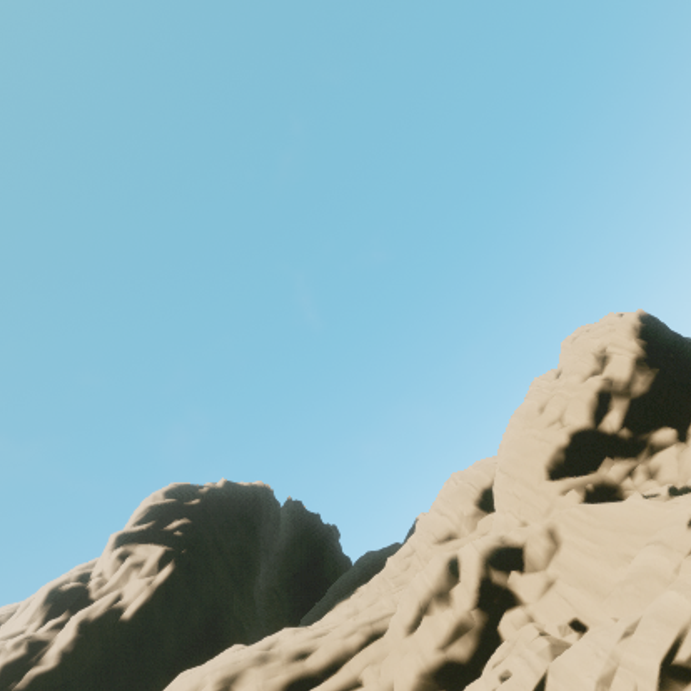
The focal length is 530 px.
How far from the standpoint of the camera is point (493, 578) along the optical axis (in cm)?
2189

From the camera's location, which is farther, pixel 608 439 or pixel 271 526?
pixel 271 526

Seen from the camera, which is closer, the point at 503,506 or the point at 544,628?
the point at 544,628

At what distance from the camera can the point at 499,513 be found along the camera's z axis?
26.2m

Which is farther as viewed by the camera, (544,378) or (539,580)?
(544,378)

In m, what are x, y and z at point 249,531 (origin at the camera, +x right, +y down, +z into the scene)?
(-10.08, 20.38, 58.12)

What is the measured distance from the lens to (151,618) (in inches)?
1722

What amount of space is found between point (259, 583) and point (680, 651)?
2238 inches

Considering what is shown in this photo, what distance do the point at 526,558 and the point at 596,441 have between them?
311 inches

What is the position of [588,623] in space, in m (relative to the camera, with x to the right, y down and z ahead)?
(8.60, 9.87, 17.59)

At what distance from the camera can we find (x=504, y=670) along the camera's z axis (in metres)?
17.5

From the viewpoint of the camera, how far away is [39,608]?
4934cm

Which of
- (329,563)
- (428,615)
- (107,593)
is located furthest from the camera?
(329,563)

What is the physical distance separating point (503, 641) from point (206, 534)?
40258mm

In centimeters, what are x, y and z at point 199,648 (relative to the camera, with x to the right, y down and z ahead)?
(-1166, 2484, 4368)

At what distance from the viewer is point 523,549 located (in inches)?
861

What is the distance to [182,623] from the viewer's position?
44.7 meters

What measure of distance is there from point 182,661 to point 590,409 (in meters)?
37.3

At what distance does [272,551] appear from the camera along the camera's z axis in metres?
66.4

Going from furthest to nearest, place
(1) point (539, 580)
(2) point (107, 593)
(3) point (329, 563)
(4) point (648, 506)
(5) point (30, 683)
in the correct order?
(3) point (329, 563), (2) point (107, 593), (5) point (30, 683), (1) point (539, 580), (4) point (648, 506)

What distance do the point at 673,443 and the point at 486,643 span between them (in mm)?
12686

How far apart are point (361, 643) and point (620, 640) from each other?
49.6ft

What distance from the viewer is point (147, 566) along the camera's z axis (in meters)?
47.9
